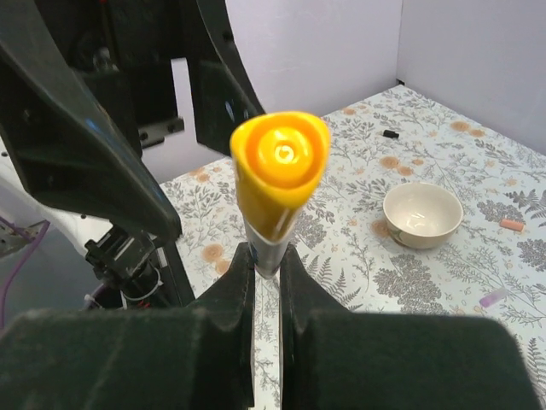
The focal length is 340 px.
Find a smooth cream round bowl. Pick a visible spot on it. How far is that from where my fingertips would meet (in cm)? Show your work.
Where the fingertips would meet: pixel (270, 252), depth ≈ 14.9 cm
Smooth cream round bowl: pixel (422, 213), depth ≈ 55.7 cm
Forward = object depth - fingertip depth = 55.7 - 14.9 = 40.8 cm
Right of the fingertips ≈ 25.1 cm
Down from the fingertips ≈ -1.0 cm
Total distance = sqrt(forward^2 + right^2 + down^2) = sqrt(40.8^2 + 25.1^2 + (-1.0)^2) = 47.9 cm
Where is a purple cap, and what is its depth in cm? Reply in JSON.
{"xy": [488, 297], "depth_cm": 46.2}
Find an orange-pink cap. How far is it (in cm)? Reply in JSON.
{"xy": [512, 225], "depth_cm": 54.1}
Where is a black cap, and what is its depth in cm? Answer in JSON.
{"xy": [391, 133], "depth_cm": 75.5}
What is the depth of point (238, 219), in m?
0.650
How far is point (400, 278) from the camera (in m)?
0.511
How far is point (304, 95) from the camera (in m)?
0.844
